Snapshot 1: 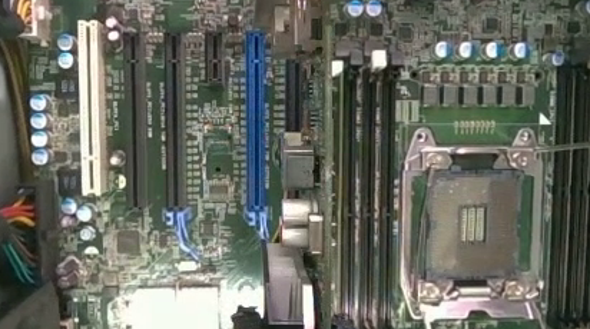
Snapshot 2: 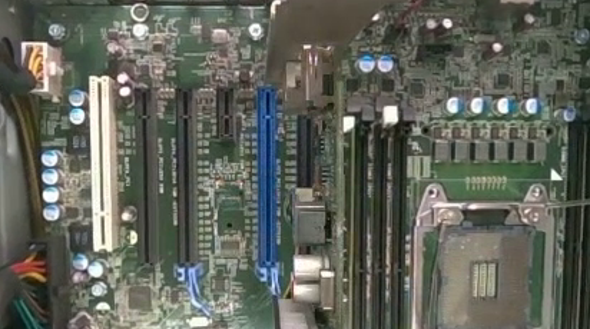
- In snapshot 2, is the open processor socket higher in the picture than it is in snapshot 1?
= no
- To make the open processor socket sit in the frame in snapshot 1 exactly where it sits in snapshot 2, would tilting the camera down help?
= no
